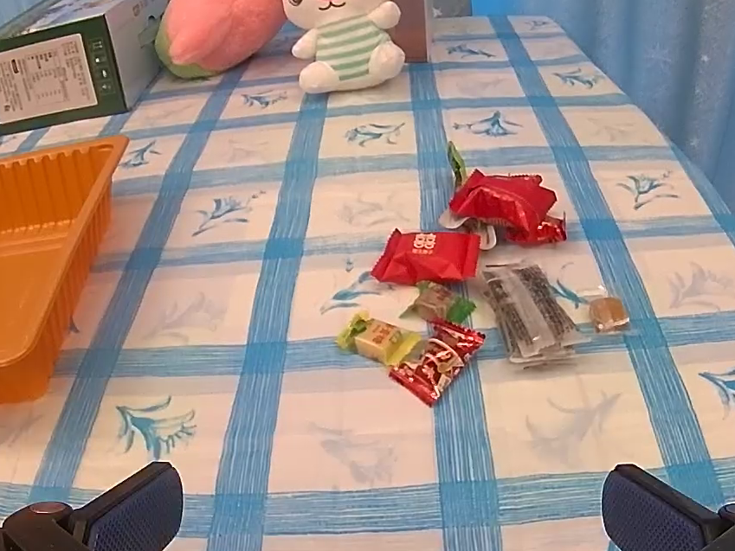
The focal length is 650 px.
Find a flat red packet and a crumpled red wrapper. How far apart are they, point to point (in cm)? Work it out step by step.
Flat red packet: at (425, 256), depth ≈ 42.6 cm
Crumpled red wrapper: at (501, 205), depth ≈ 44.7 cm
Gap in the image plane ≈ 6.7 cm
Depth gap = 44.7 - 42.6 = 2.1 cm
Straight-line distance = √(gap in the image plane² + depth gap²) = √(6.7² + 2.1²) = 7.0 cm
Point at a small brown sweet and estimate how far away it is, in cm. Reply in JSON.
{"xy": [607, 315], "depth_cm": 39.1}
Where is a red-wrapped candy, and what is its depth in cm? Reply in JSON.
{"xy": [438, 361], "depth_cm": 37.3}
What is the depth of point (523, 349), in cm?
36.8
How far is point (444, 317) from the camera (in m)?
0.405
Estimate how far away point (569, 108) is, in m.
0.618
